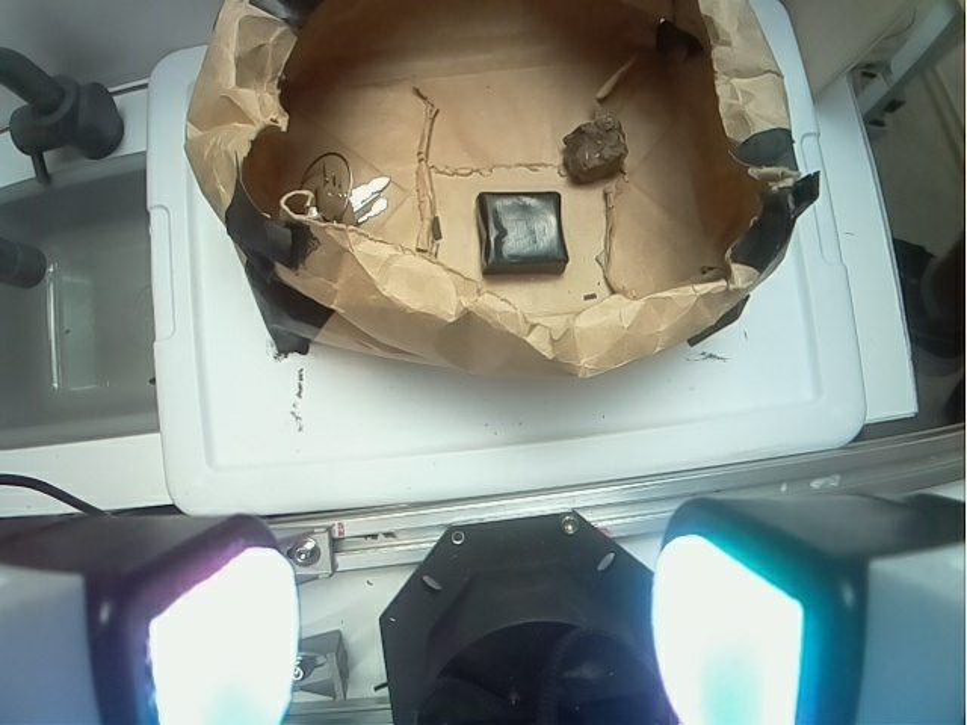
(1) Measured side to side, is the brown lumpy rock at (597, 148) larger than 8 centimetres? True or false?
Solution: false
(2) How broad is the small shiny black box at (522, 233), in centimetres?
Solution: 4.7
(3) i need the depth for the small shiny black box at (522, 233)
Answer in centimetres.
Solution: 28.0
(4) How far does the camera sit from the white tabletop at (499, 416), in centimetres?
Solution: 28.8
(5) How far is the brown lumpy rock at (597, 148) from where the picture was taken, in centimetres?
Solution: 27.2
